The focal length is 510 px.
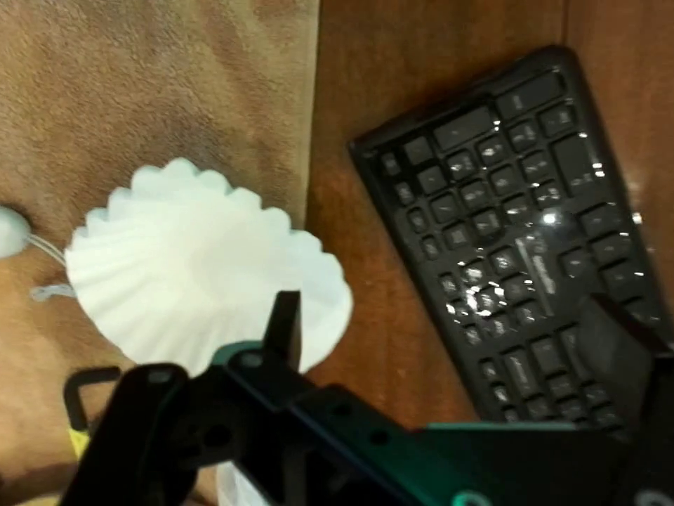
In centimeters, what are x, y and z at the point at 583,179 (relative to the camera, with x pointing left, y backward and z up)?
(-14.3, -29.8, 4.3)

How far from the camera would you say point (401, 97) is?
1.031ft

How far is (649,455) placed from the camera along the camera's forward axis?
7.9 centimetres

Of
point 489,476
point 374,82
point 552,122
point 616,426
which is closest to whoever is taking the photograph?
point 489,476

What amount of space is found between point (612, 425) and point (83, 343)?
380 millimetres

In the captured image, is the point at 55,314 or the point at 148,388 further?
the point at 55,314

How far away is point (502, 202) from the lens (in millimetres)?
305

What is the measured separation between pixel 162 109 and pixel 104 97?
39 mm

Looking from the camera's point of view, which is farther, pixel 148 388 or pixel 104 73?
pixel 104 73

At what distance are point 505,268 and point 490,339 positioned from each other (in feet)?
0.159

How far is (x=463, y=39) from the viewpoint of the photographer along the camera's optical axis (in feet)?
0.985

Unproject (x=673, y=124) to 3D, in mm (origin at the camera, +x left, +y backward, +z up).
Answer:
(-195, -298, 74)

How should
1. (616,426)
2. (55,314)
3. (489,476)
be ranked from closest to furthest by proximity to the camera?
(489,476) → (616,426) → (55,314)

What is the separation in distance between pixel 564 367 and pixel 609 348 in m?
0.208

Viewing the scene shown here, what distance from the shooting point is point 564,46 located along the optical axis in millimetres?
292

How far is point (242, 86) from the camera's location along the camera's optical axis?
31.7 centimetres

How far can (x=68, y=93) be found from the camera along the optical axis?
33.5 cm

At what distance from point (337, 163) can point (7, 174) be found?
0.229m

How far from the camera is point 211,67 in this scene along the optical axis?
0.314m

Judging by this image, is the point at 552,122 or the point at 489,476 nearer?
the point at 489,476

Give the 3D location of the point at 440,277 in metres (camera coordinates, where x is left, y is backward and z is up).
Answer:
(-0.064, -0.320, -0.015)

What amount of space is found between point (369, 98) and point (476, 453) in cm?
26.2

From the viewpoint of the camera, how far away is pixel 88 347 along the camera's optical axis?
0.393m
